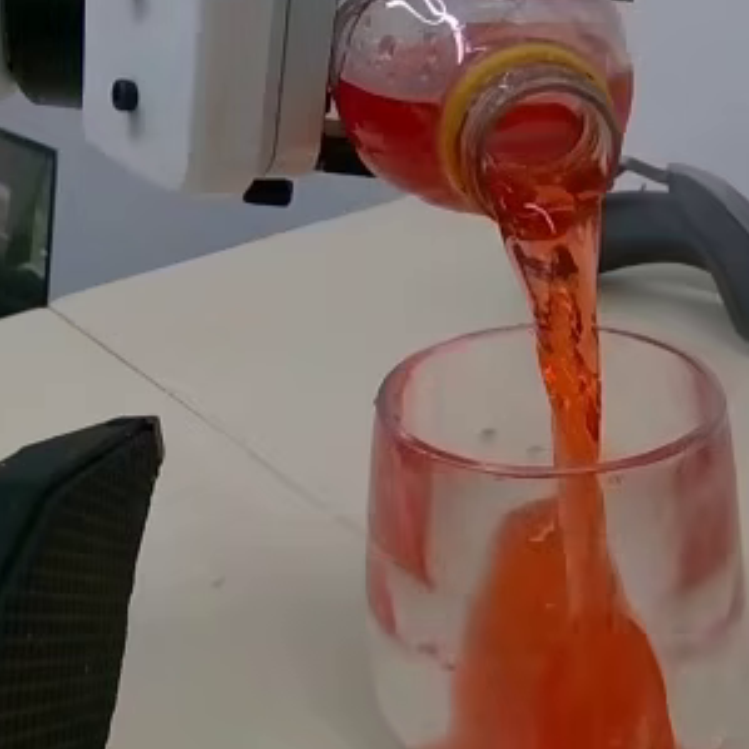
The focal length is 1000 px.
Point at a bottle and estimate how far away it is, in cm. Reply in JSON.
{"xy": [482, 83], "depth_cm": 17.7}
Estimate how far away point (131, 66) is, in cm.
19.3
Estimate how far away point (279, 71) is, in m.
0.192
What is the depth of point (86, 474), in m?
0.081
